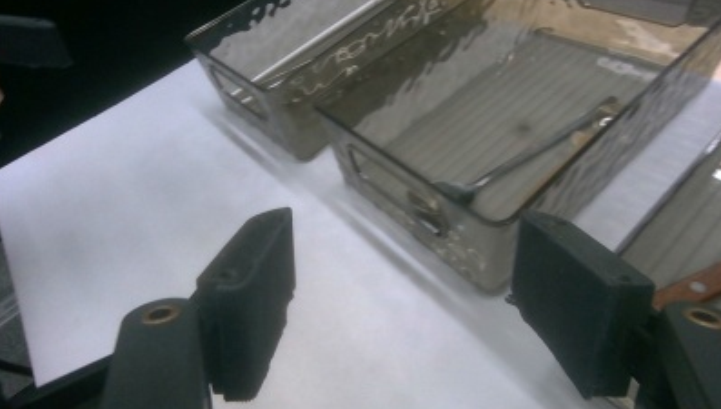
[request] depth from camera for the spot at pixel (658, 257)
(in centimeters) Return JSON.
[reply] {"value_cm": 22.1}
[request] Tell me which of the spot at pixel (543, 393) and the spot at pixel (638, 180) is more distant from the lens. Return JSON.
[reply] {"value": "spot at pixel (638, 180)"}
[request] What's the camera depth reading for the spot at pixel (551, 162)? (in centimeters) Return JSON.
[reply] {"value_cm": 27.9}
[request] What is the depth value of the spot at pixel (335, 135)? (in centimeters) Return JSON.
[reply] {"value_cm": 26.0}
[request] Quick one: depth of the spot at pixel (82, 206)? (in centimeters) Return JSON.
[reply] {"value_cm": 36.9}
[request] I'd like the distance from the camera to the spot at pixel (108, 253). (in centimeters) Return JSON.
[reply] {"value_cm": 32.4}
